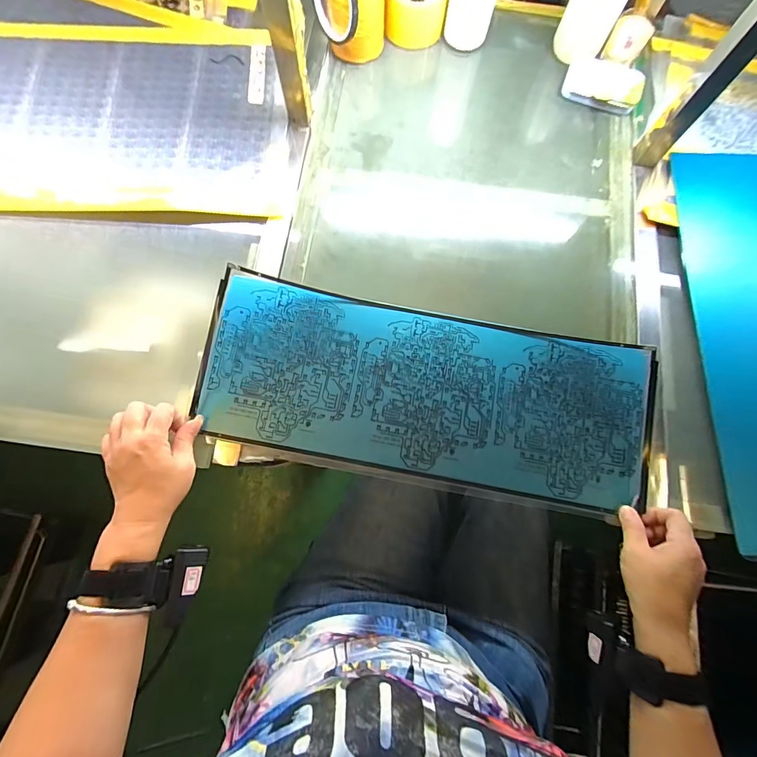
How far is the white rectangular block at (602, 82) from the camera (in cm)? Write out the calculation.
Opposite edges: (565, 74), (642, 95)
Physical size ≈ 11.9 cm
Size in the image = √((642 - 565)² + (95 - 74)²) = 80 px
Focal length ≈ 380 px
Distance = focal length · physical size / size in the image = 380 · 11.9 / 80 = 56.5 cm
